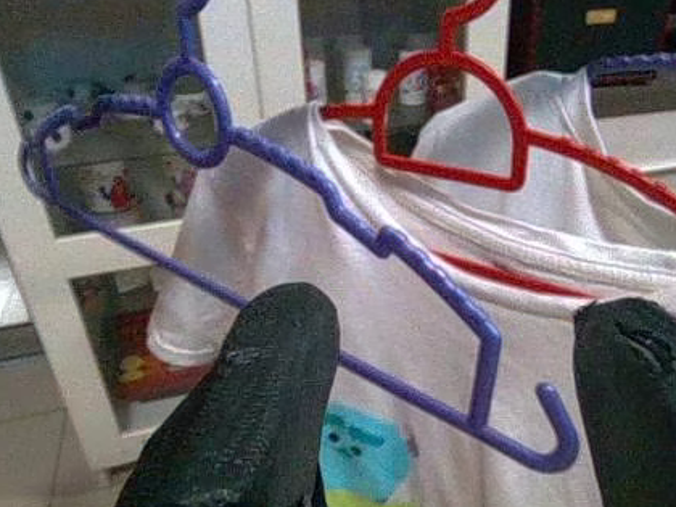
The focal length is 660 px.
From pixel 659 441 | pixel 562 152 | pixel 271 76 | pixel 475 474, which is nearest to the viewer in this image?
pixel 659 441

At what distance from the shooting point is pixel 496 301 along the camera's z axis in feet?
0.99

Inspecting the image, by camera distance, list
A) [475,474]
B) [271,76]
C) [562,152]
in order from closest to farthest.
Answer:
[562,152] < [475,474] < [271,76]

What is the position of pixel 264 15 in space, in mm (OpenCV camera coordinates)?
(-91, -301, 847)

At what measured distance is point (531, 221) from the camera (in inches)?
14.38

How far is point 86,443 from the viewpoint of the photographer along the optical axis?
107.7cm

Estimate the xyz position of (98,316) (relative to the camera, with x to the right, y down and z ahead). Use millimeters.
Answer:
(-363, 97, 1034)

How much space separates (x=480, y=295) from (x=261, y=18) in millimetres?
650

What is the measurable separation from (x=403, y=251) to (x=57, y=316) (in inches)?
32.03

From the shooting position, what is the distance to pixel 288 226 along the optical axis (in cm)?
34.8

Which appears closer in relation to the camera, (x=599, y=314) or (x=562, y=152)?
(x=599, y=314)

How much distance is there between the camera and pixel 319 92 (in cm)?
94.7

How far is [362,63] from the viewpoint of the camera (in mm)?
935

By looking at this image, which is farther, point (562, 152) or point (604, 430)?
point (562, 152)

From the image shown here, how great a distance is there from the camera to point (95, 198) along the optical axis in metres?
1.01

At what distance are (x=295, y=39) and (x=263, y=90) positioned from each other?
0.261 feet

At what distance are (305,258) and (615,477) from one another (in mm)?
275

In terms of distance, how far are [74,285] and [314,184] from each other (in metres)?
0.77

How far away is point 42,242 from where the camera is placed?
0.91 metres

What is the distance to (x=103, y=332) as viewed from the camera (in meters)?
1.05

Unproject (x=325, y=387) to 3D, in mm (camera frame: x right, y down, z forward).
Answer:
(-2, 20, 97)

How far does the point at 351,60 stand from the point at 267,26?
134 millimetres
